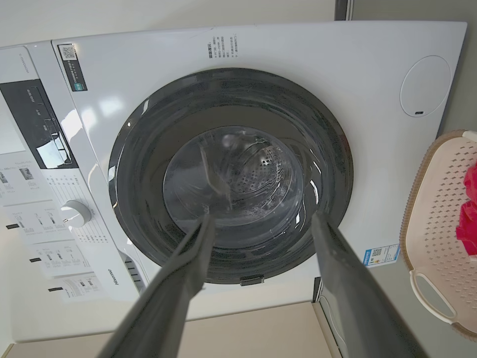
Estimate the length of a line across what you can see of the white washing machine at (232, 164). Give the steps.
Physical size ≈ 55.6 cm
Opposite edges: (222, 27), (241, 285)
Size in the image = √((241 − 222)² + (285 − 27)²) = 259 px
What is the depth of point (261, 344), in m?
1.628
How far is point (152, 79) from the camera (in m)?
0.406
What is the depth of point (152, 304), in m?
0.065
